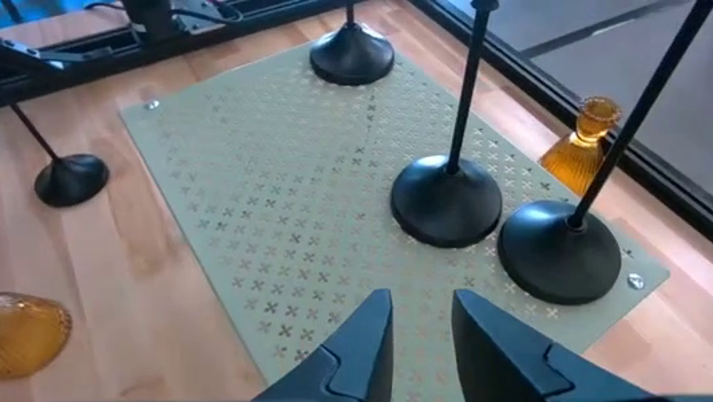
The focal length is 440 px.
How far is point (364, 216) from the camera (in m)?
0.267
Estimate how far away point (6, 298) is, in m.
0.334
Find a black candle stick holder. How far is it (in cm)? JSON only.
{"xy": [352, 58], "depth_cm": 33.5}
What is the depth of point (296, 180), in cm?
28.3
